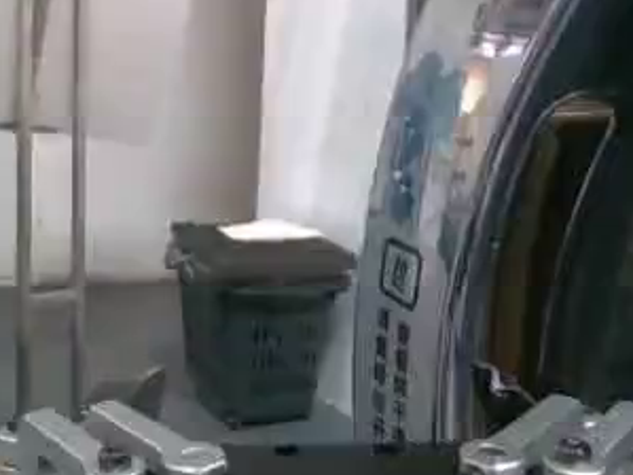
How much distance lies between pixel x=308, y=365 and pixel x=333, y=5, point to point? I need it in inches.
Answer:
34.8 inches
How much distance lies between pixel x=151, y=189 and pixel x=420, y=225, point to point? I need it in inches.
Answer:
117.1 inches
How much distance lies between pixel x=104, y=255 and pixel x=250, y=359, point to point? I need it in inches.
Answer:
63.1 inches
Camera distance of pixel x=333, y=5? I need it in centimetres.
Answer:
167.6 centimetres
